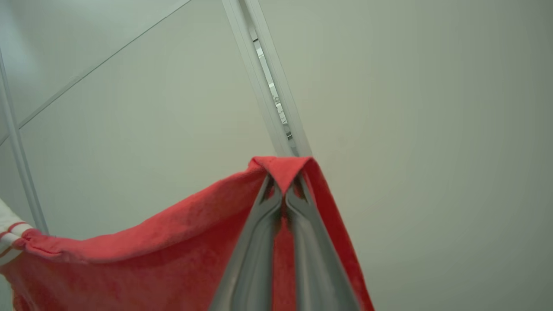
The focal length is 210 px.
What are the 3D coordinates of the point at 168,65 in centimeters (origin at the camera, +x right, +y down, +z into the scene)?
(-29.6, -24.3, 57.9)

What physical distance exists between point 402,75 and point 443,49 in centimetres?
9.0

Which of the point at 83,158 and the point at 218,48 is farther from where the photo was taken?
the point at 83,158

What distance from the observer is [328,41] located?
47.5cm

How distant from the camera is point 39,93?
2.457 ft

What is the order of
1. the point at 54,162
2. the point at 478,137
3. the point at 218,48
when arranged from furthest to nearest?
the point at 54,162 → the point at 218,48 → the point at 478,137

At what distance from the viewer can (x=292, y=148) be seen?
0.510 m

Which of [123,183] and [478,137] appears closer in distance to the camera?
[478,137]

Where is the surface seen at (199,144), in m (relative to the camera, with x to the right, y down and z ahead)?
(-0.203, -0.026, 0.562)

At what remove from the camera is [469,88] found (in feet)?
1.326

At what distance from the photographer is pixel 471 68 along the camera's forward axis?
15.79 inches

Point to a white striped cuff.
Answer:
(9, 229)

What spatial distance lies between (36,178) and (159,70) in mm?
728

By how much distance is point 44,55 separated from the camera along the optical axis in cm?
73.0

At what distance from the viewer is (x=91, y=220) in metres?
0.704

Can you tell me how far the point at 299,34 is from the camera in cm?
49.2

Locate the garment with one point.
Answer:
[130, 258]

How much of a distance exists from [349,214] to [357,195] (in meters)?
0.048

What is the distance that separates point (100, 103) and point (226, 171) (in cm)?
49.6
